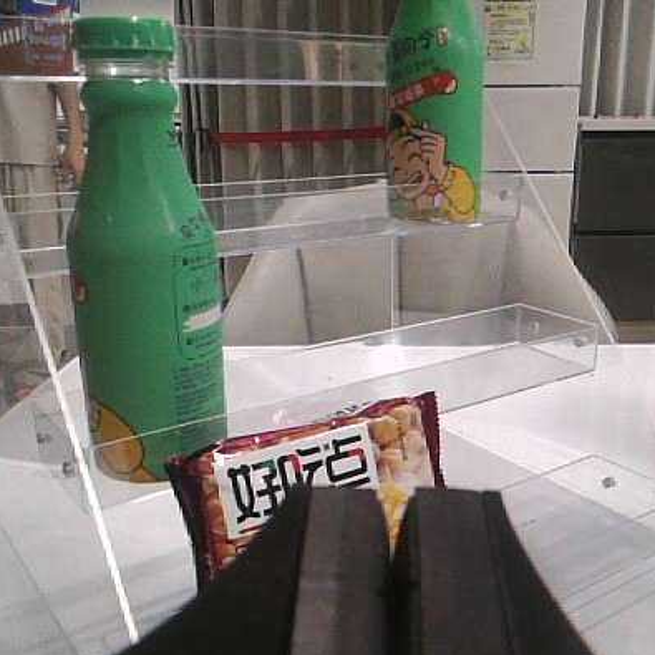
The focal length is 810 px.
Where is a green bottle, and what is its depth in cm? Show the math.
Pixel: (145, 267)
Edges: (66, 254), (215, 238)
Size in pixels = √((215 - 66)² + (254 - 238)²) = 150 px
True size ≈ 6.4 cm
Depth = focal length × true size / size in pixels = 810 × 6.4 / 150 = 34.6 cm
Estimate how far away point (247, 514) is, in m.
0.354
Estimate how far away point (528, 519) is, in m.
0.559
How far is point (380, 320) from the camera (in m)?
1.065
